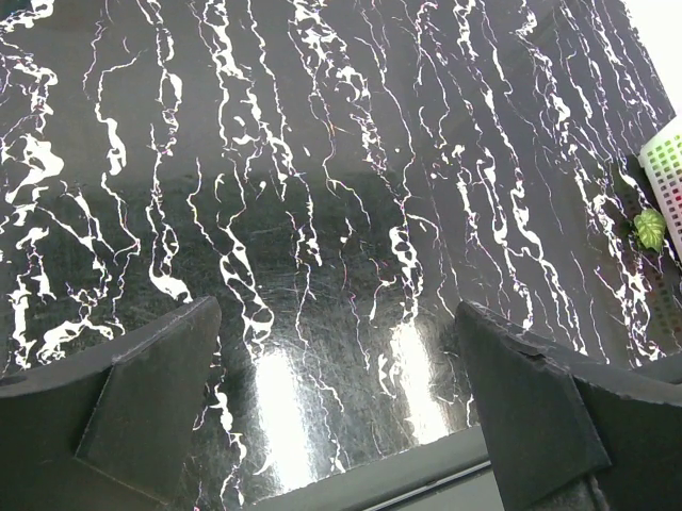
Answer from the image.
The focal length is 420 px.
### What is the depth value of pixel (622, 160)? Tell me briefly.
23 inches from the camera.

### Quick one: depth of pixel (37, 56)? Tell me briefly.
Roughly 14 inches.

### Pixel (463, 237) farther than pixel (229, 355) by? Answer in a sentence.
The gap is 4 inches.

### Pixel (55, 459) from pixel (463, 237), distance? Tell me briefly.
Around 17 inches.

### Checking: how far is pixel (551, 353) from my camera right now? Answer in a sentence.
I'd estimate 4 inches.

